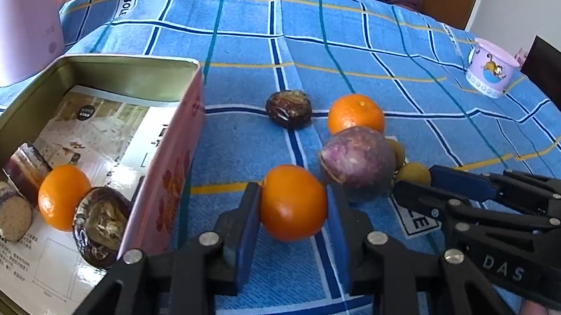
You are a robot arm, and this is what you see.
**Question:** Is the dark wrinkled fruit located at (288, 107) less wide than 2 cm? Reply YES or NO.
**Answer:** NO

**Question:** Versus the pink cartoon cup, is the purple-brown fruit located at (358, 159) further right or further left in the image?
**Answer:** Left

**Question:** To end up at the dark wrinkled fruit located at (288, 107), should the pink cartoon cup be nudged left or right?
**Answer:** Left

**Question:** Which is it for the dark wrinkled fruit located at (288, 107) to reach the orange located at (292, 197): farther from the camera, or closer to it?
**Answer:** Closer

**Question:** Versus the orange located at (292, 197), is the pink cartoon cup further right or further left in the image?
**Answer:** Right

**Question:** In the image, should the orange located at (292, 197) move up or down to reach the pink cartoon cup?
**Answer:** Up

